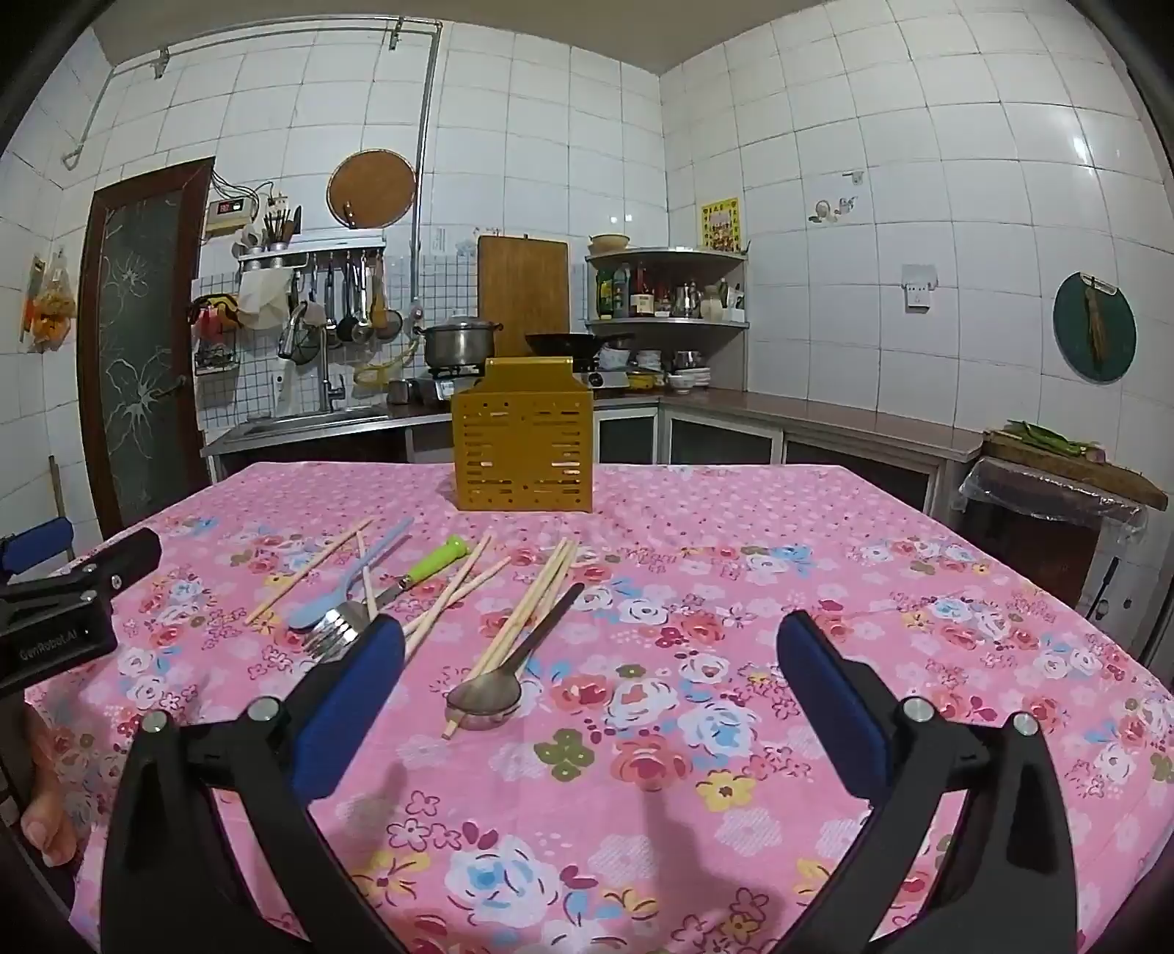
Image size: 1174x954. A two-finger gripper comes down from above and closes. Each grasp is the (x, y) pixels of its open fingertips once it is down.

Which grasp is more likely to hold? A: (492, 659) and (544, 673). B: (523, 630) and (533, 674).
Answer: A

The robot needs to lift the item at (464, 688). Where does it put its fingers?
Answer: [[480, 669], [547, 685]]

